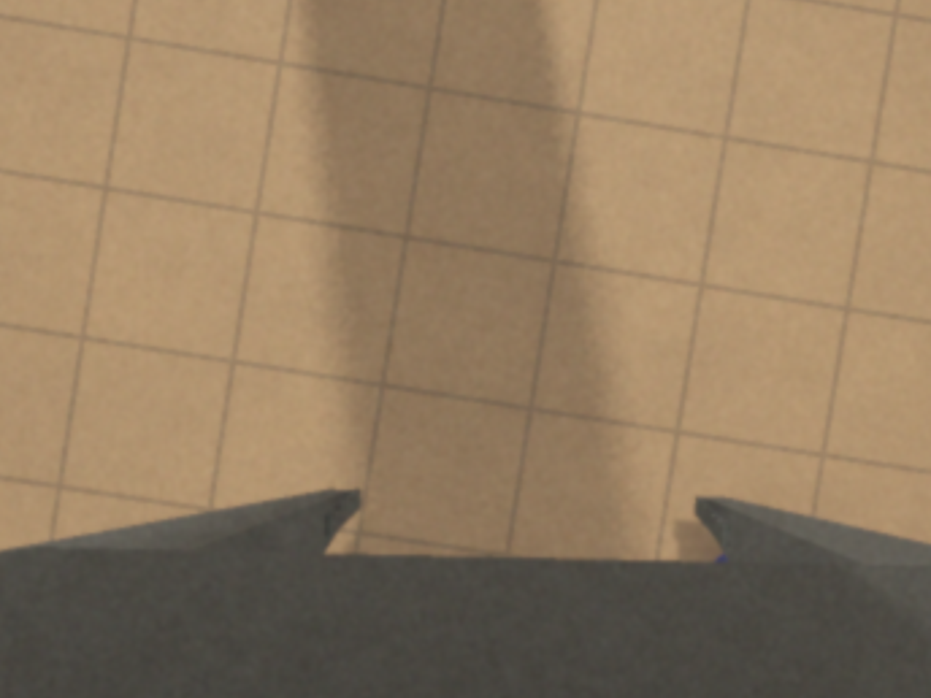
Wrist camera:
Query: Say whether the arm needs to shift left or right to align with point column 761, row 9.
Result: Right
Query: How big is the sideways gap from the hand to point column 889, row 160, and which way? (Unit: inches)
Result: Right by 5.1in
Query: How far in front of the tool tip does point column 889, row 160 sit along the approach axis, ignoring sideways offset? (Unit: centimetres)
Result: Roughly 3.1cm
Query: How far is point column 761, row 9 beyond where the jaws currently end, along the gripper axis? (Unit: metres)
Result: Roughly 0.030m
